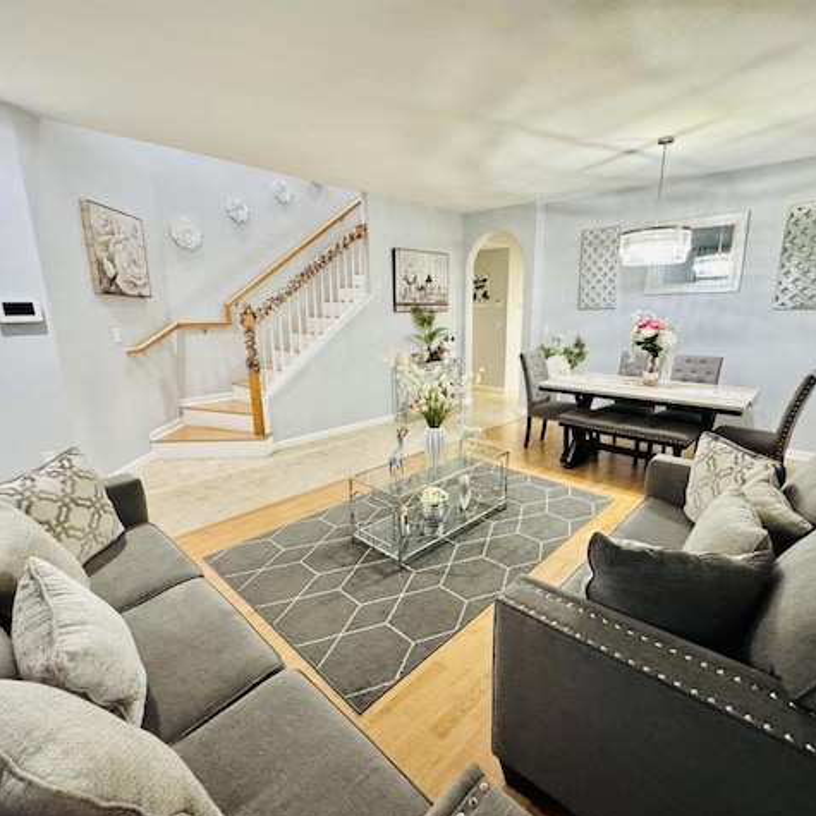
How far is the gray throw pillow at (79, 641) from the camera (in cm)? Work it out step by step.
Endpoints: (11, 620), (147, 678)
Physical size: about 31.2 cm
Apparent size = sqrt((147 - 11)^2 + (678 - 620)^2) = 148 px
Focal length: about 440 px
Distance from the camera = focal length * physical size / apparent size = 440 * 31.2 / 148 = 92.8 cm
